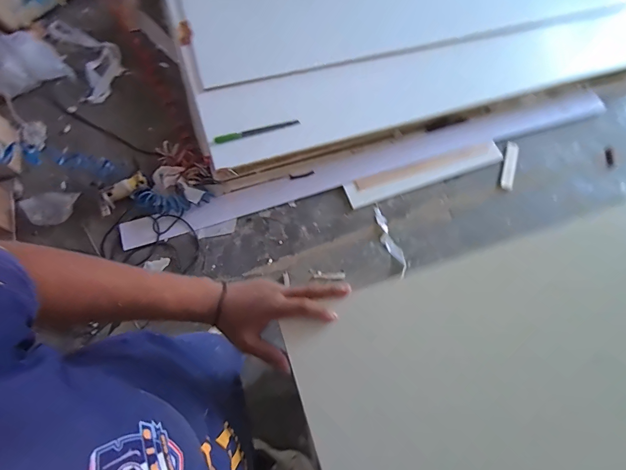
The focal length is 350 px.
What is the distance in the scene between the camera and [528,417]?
1.721 feet

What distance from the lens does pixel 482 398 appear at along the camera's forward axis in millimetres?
588

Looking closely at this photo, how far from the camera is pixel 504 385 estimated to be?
0.575 m

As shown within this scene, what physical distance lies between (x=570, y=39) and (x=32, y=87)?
9.168 feet

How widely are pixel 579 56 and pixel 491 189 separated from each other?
0.938 metres

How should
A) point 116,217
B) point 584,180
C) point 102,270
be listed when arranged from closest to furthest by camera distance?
point 102,270, point 116,217, point 584,180

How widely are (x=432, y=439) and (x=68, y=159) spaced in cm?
159.5

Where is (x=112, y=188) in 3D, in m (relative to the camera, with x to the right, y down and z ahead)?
(-0.846, -0.197, 1.492)

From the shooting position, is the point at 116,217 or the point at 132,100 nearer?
the point at 116,217

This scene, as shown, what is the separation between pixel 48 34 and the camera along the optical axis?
187.3cm

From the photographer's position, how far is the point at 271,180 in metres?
1.583

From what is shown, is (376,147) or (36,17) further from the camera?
(36,17)

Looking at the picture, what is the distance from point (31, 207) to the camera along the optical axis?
1534 mm

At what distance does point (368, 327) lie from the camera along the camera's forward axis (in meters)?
0.756

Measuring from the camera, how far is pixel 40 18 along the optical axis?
1903 mm

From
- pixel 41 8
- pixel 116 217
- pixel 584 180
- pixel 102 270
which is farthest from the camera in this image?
pixel 41 8

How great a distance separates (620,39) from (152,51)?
2423mm

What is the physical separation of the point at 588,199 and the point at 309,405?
5.408 ft

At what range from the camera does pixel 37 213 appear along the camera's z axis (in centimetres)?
152.6

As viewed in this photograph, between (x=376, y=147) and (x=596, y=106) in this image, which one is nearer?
(x=376, y=147)

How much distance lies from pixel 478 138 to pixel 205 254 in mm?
1355

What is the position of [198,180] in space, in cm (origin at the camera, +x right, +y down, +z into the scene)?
(-50.4, -23.9, 155.4)

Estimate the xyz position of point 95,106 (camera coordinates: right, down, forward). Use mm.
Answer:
(-1084, -644, 1765)
